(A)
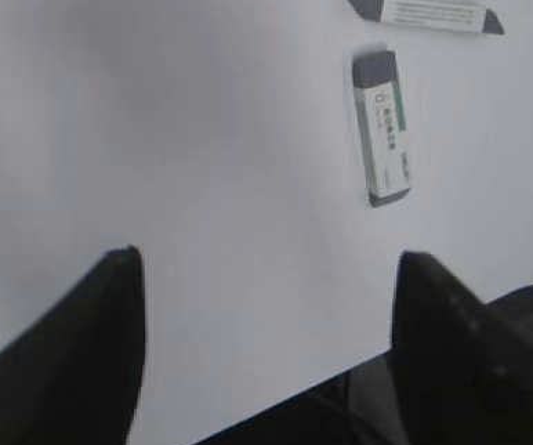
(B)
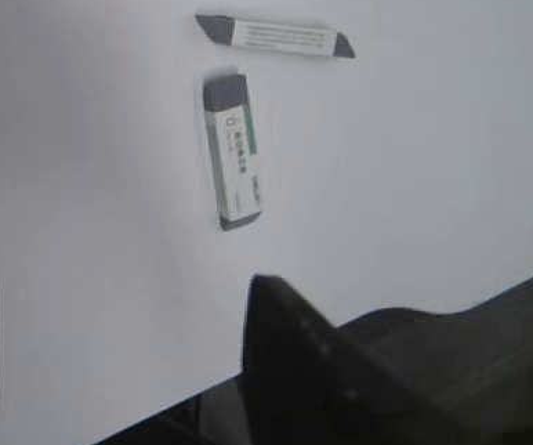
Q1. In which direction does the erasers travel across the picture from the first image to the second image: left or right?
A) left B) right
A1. A)

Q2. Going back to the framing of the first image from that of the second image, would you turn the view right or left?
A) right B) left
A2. B)

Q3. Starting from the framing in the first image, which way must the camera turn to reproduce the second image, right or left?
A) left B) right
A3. B)

